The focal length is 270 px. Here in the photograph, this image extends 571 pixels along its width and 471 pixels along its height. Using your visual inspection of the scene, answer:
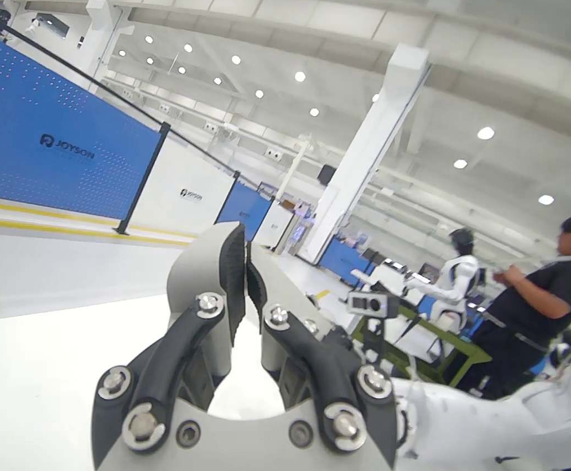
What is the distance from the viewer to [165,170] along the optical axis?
8.571ft

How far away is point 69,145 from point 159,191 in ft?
3.22

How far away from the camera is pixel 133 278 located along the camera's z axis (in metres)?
1.82

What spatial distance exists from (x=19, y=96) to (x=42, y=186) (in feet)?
1.99

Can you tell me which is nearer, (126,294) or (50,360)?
(50,360)

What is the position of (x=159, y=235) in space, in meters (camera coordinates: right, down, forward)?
(-1.451, -0.004, 2.901)

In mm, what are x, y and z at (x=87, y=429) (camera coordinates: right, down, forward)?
(-239, 236, 271)

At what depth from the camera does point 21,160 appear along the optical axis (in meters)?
1.51

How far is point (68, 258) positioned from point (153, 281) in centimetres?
59.6

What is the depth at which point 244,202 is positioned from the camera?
13.654ft

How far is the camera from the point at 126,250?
7.024 ft

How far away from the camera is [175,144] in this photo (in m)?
2.59

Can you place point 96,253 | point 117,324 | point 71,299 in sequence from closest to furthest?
point 117,324, point 71,299, point 96,253

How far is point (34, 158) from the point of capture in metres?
1.57

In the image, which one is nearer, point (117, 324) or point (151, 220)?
point (117, 324)

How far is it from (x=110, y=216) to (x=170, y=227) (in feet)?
2.71

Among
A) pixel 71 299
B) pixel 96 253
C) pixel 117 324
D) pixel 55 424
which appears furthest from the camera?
pixel 96 253

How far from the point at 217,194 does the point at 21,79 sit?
232.5 centimetres

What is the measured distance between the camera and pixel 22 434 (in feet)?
0.74

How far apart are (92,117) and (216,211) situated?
2.04 meters

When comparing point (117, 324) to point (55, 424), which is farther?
point (117, 324)

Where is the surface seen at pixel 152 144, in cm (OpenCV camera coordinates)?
(-123.1, -84.8, 235.2)

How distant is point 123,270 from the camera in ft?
6.00
